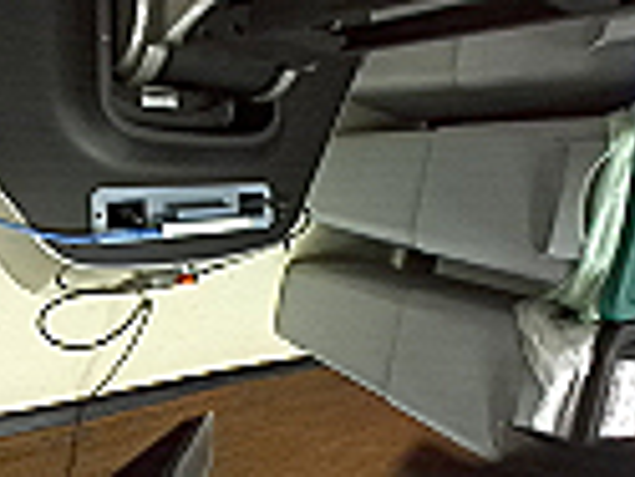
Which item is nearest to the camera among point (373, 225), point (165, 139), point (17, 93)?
point (17, 93)

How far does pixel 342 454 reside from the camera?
1.282 metres

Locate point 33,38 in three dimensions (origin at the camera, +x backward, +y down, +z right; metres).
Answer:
(-0.370, -0.171, -0.241)

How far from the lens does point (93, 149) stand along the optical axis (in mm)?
410

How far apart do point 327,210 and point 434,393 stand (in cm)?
41.5

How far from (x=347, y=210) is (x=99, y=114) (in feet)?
2.019

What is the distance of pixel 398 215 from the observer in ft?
2.861

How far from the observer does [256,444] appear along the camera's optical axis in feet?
3.639

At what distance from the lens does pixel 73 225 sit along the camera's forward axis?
1.346 feet

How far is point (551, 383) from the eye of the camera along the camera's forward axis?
67.2cm

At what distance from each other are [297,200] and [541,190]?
35.8 centimetres

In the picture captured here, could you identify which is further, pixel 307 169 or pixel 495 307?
pixel 495 307

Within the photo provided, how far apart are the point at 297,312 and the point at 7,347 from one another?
0.571 meters

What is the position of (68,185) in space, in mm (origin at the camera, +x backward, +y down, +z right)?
(-402, -49, -227)

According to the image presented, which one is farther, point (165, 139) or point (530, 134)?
point (530, 134)

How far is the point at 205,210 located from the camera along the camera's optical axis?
0.480 meters

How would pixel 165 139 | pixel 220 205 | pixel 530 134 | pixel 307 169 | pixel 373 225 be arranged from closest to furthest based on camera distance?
pixel 165 139 < pixel 220 205 < pixel 307 169 < pixel 530 134 < pixel 373 225

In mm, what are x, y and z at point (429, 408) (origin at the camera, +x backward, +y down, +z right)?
(-818, 295, 191)

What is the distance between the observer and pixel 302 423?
1.218 metres

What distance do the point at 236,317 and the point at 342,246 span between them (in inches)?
13.84

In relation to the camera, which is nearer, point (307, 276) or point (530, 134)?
point (530, 134)

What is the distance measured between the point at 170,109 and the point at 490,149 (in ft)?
1.647

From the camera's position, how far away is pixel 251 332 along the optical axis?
1063 millimetres
